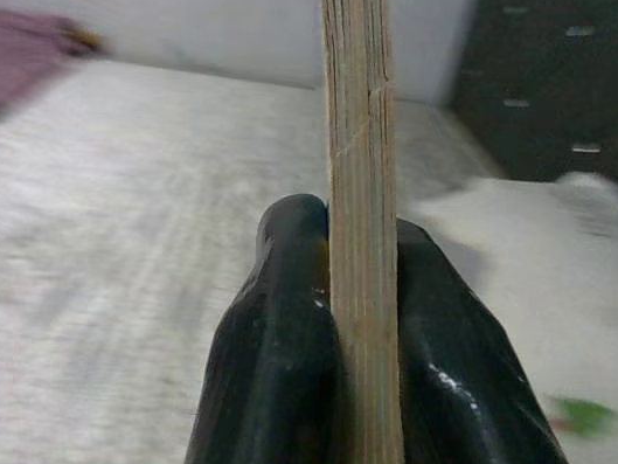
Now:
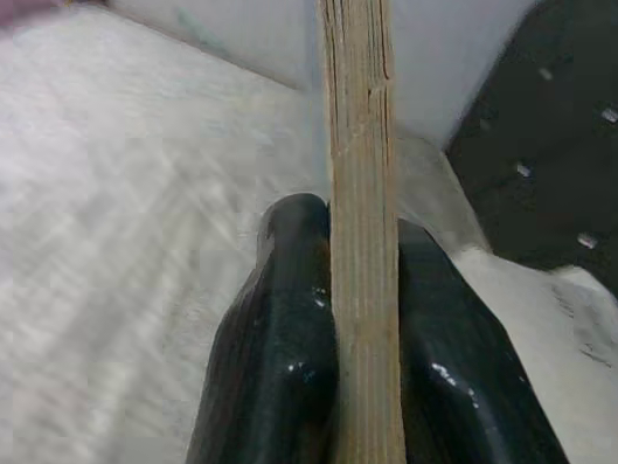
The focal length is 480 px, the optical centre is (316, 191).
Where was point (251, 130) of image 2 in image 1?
[260, 130]
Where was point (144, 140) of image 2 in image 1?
[169, 160]
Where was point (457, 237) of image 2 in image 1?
[469, 178]
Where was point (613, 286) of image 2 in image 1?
[613, 179]
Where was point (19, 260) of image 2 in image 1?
[97, 273]
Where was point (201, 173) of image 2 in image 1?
[226, 175]
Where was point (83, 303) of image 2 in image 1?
[157, 295]
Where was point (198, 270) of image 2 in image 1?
[243, 252]
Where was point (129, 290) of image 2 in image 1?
[191, 278]
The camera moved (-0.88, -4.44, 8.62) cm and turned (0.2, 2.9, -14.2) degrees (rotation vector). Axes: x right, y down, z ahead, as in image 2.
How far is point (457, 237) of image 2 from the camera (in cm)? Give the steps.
In image 1: (469, 178)
Lens distortion: small
With the camera's turn undone = (469, 178) rotated by (-0.2, -2.9, 14.2) degrees = (441, 214)
Shift in y = 214 - 237 = -23 px
Pixels from centre = 214 - 191 = 23 px
Depth = (focal length * move down - pixels from centre * move ahead) / shift = (480 * (-4.44) - 23 * 8.62) / (-23) = (-2131.2 - 198.26) / (-23) = -2329.46 / (-23) = 101.3 cm
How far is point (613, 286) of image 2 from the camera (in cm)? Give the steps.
In image 1: (613, 179)
Lens distortion: small
With the camera's turn undone = (613, 179) rotated by (-0.2, -2.9, 14.2) degrees = (575, 249)
Shift in x = 575 - 613 = -38 px
Pixels from centre = 575 - 316 = 259 px
Depth = (focal length * move right - pixels from centre * move ahead) / shift = (480 * (-0.88) - 259 * 8.62) / (-38) = (-422.4 - 2232.58) / (-38) = -2654.98 / (-38) = 69.9 cm
